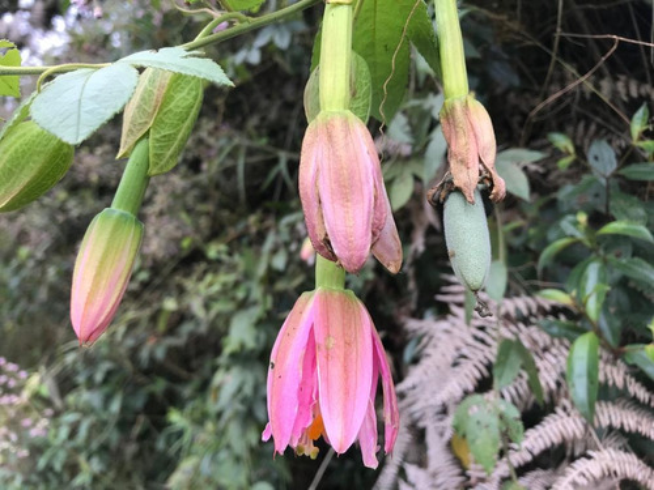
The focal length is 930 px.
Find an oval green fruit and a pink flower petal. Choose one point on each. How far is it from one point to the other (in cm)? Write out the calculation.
Oval green fruit: at (467, 239), depth ~ 29.8 cm
Pink flower petal: at (343, 365), depth ~ 31.5 cm
Gap across the image ~ 5.8 cm
Depth gap = 31.5 - 29.8 = 1.7 cm
Distance = sqrt(gap across the image**2 + depth gap**2) = sqrt(5.8**2 + 1.7**2) = 6.0 cm
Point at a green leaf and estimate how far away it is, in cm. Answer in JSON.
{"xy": [179, 63], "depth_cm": 31.1}
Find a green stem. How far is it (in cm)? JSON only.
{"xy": [134, 179], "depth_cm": 34.9}
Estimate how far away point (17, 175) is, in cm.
34.4
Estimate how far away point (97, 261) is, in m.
0.336
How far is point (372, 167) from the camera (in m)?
0.296
